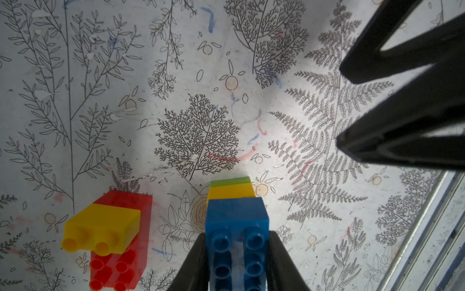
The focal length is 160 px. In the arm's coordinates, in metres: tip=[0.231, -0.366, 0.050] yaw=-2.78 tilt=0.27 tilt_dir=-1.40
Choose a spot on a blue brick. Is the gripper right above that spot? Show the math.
Blue brick: pixel (238, 220)
Spot straight below the gripper: (235, 239)
Error right in the image ≈ 0.000 m
Error up in the image ≈ 0.020 m
Image right, in the arm's axes = (cos(yaw), sin(yaw)) = (cos(-2.78), sin(-2.78)) = (-0.935, -0.354)
Image up, in the arm's axes = (-sin(yaw), cos(yaw)) = (0.354, -0.935)
Move = error right * image right + error up * image up = 0.000 * (-0.935, -0.354) + 0.020 * (0.354, -0.935) = (0.007, -0.019) m
Goal = tip + move = (0.231, -0.366) + (0.007, -0.019) = (0.238, -0.385) m
Distance to move = sqrt(0.007^2 + (-0.019)^2) = 0.02025 m
Lined up (within 0.02 m)? 0.02025 >= 0.02, so no
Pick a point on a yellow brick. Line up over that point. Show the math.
Yellow brick: pixel (102, 229)
Spot straight below the gripper: (235, 239)
Error right in the image ≈ -0.074 m
Error up in the image ≈ 0.008 m
Image right, in the arm's axes = (cos(yaw), sin(yaw)) = (cos(-2.78), sin(-2.78)) = (-0.935, -0.354)
Image up, in the arm's axes = (-sin(yaw), cos(yaw)) = (0.354, -0.935)
Move = error right * image right + error up * image up = -0.074 * (-0.935, -0.354) + 0.008 * (0.354, -0.935) = (0.072, 0.019) m
Goal = tip + move = (0.231, -0.366) + (0.072, 0.019) = (0.303, -0.347) m
Distance to move = sqrt(0.072^2 + 0.019^2) = 0.074 m
Already lined up (within 0.02 m)? 0.074 >= 0.02, so no
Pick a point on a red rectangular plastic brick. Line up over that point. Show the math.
Red rectangular plastic brick: pixel (117, 271)
Spot straight below the gripper: (235, 239)
Error right in the image ≈ -0.085 m
Error up in the image ≈ -0.037 m
Image right, in the arm's axes = (cos(yaw), sin(yaw)) = (cos(-2.78), sin(-2.78)) = (-0.935, -0.354)
Image up, in the arm's axes = (-sin(yaw), cos(yaw)) = (0.354, -0.935)
Move = error right * image right + error up * image up = -0.085 * (-0.935, -0.354) + (-0.037) * (0.354, -0.935) = (0.066, 0.065) m
Goal = tip + move = (0.231, -0.366) + (0.066, 0.065) = (0.297, -0.301) m
Distance to move = sqrt(0.066^2 + 0.065^2) = 0.093 m
Already lined up (within 0.02 m)? 0.093 >= 0.02, so no
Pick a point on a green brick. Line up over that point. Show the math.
Green brick: pixel (241, 180)
Spot straight below the gripper: (235, 239)
Error right in the image ≈ 0.006 m
Error up in the image ≈ 0.019 m
Image right, in the arm's axes = (cos(yaw), sin(yaw)) = (cos(-2.78), sin(-2.78)) = (-0.935, -0.354)
Image up, in the arm's axes = (-sin(yaw), cos(yaw)) = (0.354, -0.935)
Move = error right * image right + error up * image up = 0.006 * (-0.935, -0.354) + 0.019 * (0.354, -0.935) = (0.001, -0.020) m
Goal = tip + move = (0.231, -0.366) + (0.001, -0.020) = (0.232, -0.386) m
Distance to move = sqrt(0.001^2 + (-0.020)^2) = 0.02002 m
Already lined up (within 0.02 m)? 0.02002 >= 0.02, so no
